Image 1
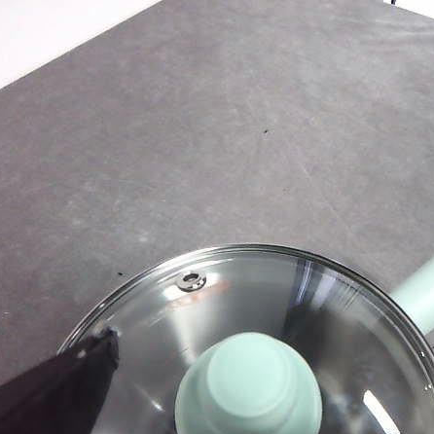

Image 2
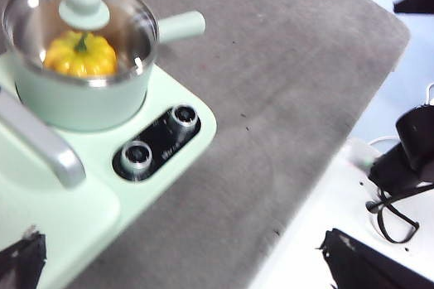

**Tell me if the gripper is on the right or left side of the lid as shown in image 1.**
left

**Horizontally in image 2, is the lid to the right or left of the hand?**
left

